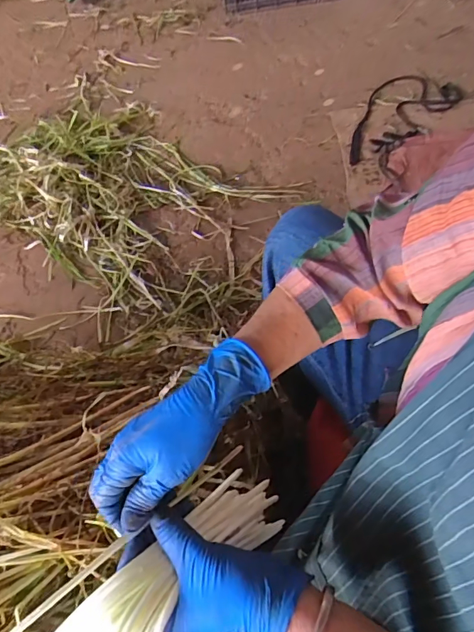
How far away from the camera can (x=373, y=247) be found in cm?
35.6

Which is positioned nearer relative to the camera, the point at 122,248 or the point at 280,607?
the point at 280,607

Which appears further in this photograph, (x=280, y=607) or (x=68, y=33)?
(x=68, y=33)

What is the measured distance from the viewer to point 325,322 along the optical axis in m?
0.369

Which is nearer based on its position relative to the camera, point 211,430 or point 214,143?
point 211,430

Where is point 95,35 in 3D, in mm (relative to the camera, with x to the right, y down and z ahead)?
(-522, -1036, 1607)

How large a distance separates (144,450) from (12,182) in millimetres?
1111

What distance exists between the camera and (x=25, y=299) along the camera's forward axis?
3.296 ft

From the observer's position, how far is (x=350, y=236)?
368 millimetres

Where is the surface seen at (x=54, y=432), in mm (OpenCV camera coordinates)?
(-195, 124, 464)

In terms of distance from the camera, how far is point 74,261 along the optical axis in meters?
1.069

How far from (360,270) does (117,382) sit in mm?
358

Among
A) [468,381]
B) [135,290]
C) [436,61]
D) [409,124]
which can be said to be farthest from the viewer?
[436,61]

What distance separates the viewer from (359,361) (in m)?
0.509

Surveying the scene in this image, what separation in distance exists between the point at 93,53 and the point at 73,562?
169.2 centimetres

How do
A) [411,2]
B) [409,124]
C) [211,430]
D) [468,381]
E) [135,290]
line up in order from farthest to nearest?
[411,2], [409,124], [135,290], [211,430], [468,381]

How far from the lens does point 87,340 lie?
3.126ft

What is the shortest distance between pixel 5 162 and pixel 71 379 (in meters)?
0.901

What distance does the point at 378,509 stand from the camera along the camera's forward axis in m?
0.348

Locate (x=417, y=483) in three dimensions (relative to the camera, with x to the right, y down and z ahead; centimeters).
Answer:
(13.9, 13.0, 33.4)

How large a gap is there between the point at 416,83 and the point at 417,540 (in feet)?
4.435

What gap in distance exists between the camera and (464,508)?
0.255 meters

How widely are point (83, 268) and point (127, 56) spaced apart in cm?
93.1
